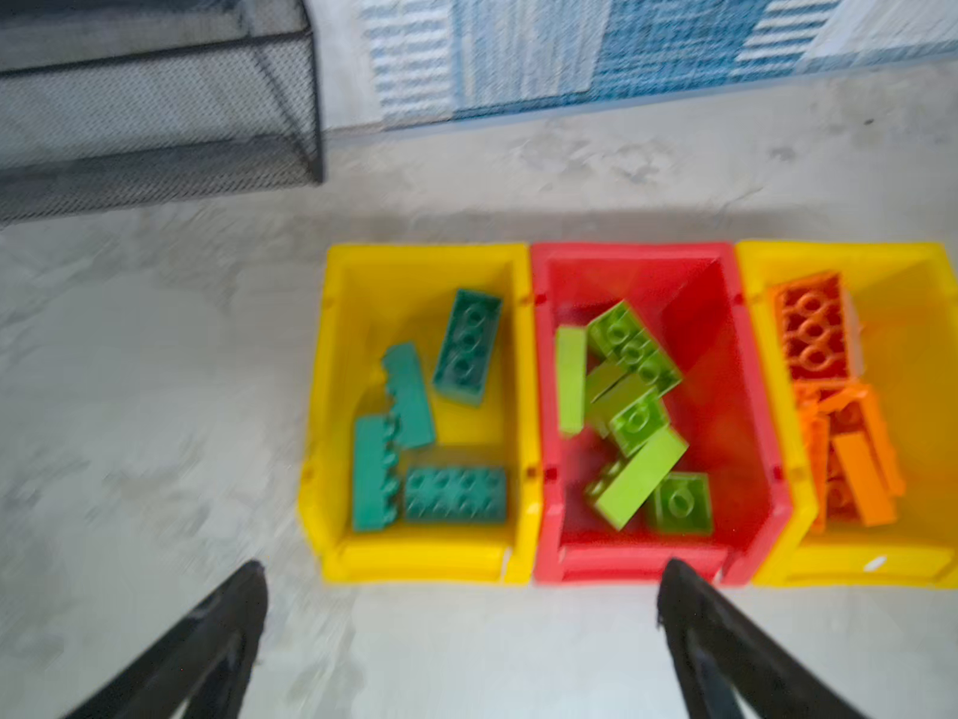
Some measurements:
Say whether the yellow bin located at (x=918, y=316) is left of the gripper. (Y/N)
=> N
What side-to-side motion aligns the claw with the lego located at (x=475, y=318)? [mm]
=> 11 right
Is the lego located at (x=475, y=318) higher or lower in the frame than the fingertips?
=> higher
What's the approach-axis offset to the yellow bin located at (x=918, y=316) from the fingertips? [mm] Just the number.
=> 155
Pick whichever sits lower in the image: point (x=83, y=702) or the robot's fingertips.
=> point (x=83, y=702)
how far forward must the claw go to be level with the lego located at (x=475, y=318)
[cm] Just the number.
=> 18.1
